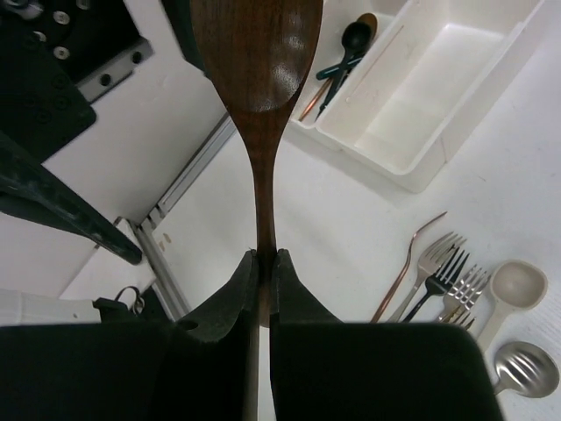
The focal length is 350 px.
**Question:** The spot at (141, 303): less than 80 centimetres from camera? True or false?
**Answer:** True

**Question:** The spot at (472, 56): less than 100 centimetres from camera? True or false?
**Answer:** True

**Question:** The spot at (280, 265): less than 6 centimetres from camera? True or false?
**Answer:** False

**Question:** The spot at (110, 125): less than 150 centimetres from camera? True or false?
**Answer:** True

